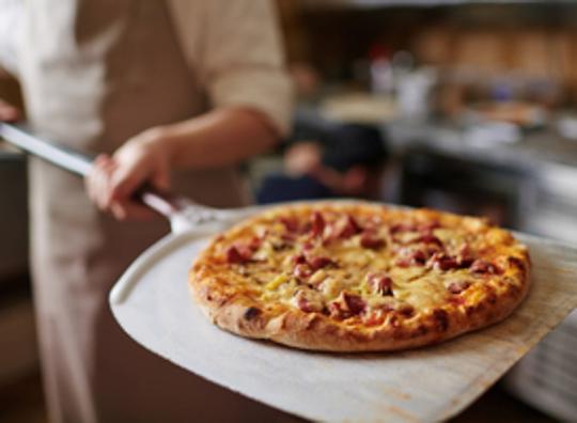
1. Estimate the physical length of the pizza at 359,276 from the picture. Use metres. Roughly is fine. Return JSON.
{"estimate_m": 0.31}
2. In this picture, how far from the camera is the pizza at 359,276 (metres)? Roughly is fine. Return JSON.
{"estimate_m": 0.91}
